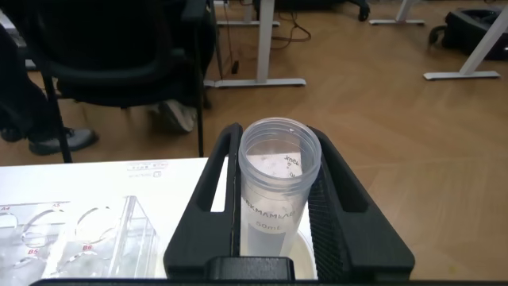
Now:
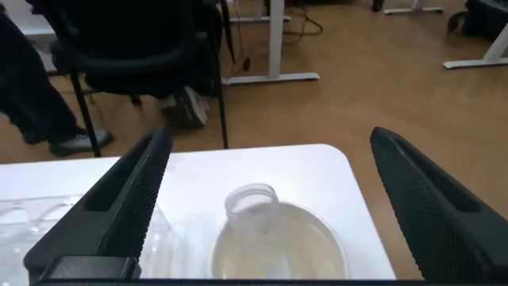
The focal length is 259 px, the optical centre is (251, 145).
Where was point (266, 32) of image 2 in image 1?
[255, 36]
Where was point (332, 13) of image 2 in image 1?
[321, 20]
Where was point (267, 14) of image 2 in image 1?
[257, 19]
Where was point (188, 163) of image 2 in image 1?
[173, 169]
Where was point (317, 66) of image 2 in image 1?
[304, 72]
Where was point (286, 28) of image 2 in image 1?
[274, 34]
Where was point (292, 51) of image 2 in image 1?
[280, 56]
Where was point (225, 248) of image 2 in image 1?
hidden
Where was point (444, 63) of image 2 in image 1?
[425, 74]
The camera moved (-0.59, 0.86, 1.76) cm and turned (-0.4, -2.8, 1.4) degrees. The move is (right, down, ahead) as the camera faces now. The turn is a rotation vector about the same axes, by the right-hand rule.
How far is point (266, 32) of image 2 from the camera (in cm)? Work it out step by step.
Same point in image 1: (255, 36)
Lens distortion: small
Without the rotation = (255, 36) rotated by (0.4, 2.8, -1.4) degrees = (265, 33)
Shift in x = 265 - 266 = -1 px, too small to triangulate
Estimated depth ~ 213.4 cm
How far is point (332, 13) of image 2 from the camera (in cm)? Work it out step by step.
Same point in image 1: (321, 20)
Lens distortion: small
Without the rotation = (321, 20) rotated by (0.4, 2.8, -1.4) degrees = (332, 14)
Shift in y = 14 - 13 = 1 px, too small to triangulate
Estimated depth ~ 234.3 cm
